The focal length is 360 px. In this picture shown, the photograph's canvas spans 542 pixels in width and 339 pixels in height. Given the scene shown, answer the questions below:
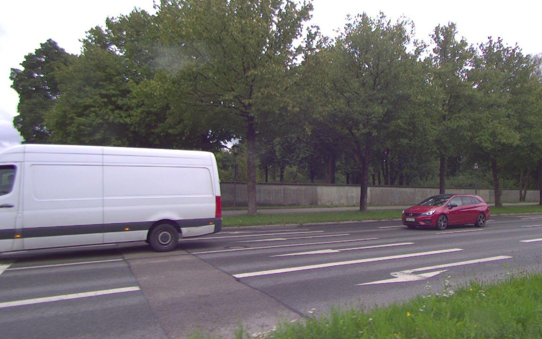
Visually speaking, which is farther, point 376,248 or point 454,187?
point 454,187

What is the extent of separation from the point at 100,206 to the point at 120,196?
0.49 meters

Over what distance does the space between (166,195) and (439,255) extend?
683 cm

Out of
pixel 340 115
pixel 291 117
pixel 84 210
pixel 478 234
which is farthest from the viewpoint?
pixel 340 115

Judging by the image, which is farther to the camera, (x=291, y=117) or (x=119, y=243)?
(x=291, y=117)

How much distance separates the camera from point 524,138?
25719mm

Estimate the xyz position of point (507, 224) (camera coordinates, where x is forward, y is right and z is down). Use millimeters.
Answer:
(14889, 10434, 2326)

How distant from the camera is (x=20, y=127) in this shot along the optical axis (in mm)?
29455

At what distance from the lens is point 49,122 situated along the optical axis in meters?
24.2

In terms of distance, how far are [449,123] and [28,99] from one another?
31.3 m

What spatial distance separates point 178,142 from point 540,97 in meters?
32.8

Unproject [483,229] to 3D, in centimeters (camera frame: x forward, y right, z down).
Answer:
(1311, 823, 223)

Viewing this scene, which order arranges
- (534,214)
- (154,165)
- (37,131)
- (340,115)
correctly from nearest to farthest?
(154,165), (340,115), (534,214), (37,131)

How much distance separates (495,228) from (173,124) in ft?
57.4

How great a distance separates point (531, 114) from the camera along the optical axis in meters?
28.8

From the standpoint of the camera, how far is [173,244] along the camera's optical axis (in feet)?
30.9

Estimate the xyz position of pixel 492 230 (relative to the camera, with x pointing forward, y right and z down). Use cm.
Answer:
(1288, 843, 222)

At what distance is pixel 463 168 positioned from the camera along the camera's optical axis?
5859 cm

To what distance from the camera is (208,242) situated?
400 inches

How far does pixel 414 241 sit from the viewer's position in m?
10.2

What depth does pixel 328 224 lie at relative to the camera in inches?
680

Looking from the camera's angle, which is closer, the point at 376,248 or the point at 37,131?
the point at 376,248

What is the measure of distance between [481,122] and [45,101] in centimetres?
3291
